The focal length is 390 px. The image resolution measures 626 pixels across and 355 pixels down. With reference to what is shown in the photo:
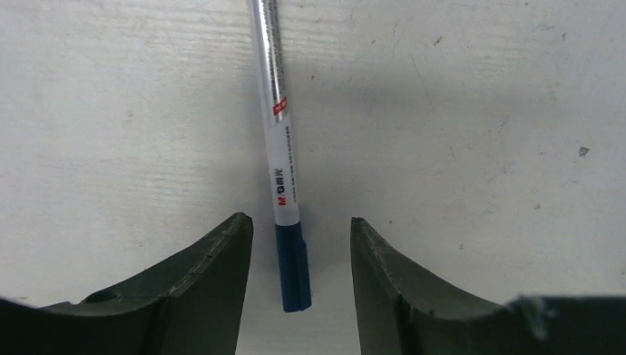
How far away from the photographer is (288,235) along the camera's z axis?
0.543ft

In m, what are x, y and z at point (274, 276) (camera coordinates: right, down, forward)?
(-0.017, 0.044, 0.176)

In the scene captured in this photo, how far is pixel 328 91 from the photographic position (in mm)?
158

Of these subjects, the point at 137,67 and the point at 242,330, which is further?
the point at 242,330

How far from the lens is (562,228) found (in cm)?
18.4

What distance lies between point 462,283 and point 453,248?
2.0cm

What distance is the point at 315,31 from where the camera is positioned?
0.499 feet

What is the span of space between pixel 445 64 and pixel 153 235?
0.141 meters

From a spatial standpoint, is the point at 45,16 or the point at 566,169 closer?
the point at 45,16

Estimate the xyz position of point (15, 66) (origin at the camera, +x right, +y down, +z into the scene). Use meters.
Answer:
(-0.111, -0.041, 0.145)

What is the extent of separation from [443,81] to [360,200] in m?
0.060

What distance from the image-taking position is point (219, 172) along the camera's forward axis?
0.162m

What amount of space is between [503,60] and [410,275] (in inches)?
4.62

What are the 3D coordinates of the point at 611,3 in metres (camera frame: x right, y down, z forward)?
(0.123, -0.072, 0.161)

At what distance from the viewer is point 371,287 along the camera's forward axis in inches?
3.61

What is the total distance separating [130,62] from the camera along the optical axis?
5.84 inches

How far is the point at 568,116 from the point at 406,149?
73mm

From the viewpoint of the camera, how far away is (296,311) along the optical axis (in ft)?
0.574

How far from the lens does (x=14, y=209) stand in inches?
6.19

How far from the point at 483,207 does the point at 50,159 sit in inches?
7.24
